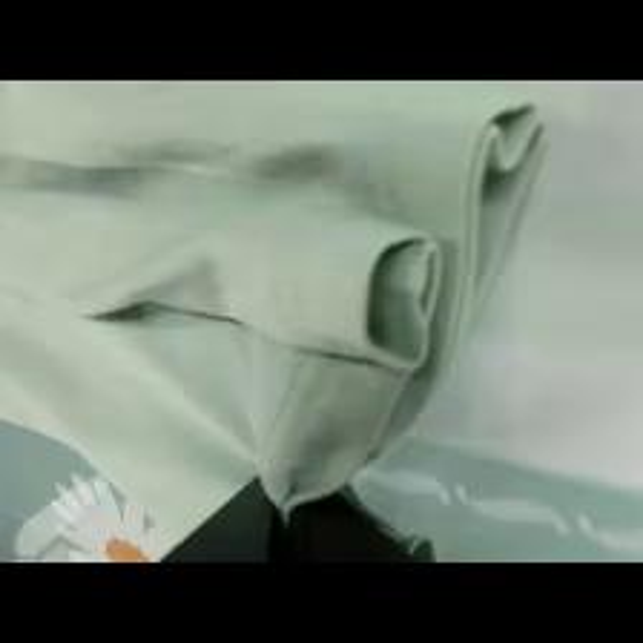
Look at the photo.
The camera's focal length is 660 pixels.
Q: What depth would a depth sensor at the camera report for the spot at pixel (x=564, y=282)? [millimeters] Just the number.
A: 165
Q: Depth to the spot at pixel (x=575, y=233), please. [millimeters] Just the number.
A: 157
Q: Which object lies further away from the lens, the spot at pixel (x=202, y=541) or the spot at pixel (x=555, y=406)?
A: spot at pixel (x=555, y=406)
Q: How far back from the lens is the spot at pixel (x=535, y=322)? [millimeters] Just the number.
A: 175
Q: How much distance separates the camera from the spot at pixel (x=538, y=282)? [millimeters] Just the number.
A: 168
